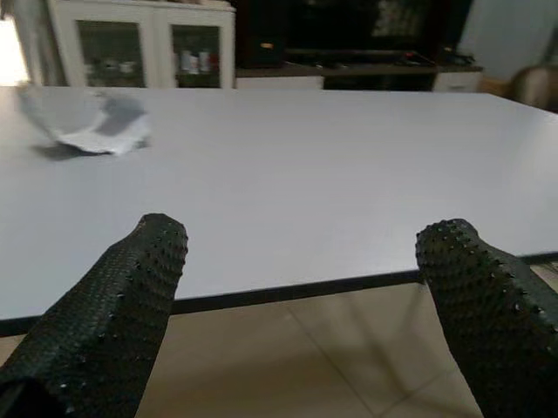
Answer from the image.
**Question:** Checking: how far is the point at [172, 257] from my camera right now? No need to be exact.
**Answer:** Depth: 9 centimetres.

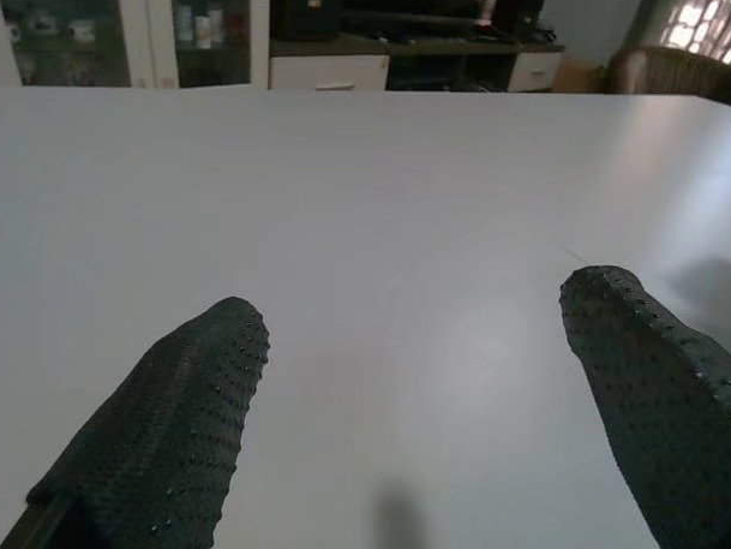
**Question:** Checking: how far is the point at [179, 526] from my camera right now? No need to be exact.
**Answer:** Depth: 6 centimetres.

